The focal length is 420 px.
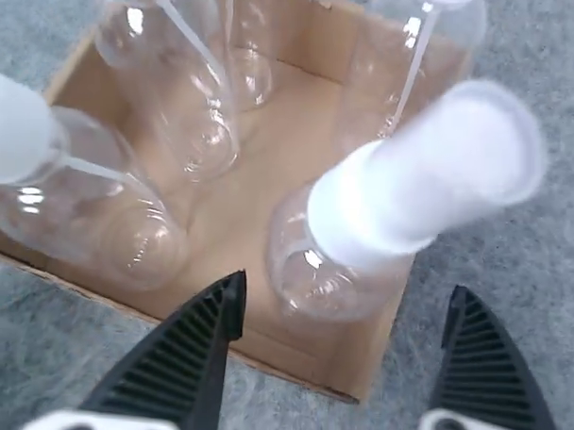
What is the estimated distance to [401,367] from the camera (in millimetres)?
190

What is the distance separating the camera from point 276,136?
0.236 m

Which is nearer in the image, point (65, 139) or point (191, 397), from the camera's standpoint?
point (191, 397)

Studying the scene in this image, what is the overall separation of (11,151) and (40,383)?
5.09 inches

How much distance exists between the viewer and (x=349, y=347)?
0.570 ft

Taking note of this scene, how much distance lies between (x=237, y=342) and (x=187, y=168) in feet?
0.304

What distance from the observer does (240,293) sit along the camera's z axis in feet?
0.418

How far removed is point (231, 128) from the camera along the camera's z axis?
9.06 inches

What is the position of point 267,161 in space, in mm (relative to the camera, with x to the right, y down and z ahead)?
(-10, -29, 231)

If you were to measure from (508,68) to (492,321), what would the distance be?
0.203 m

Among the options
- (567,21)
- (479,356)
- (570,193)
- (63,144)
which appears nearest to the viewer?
(479,356)

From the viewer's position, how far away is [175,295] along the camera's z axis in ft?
0.660

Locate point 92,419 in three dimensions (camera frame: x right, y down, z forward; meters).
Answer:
(-0.035, 0.037, 0.078)

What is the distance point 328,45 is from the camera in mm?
227

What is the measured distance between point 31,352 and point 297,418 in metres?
0.122

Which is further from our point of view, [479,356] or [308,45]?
[308,45]

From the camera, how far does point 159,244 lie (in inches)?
8.09

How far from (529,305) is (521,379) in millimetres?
140

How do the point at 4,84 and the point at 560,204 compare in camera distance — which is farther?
the point at 560,204

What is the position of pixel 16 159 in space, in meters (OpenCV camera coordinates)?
(-0.066, -0.013, 0.106)

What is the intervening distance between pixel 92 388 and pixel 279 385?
0.268 feet

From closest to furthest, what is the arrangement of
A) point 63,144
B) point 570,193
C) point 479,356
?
point 479,356 → point 63,144 → point 570,193

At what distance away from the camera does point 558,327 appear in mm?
197
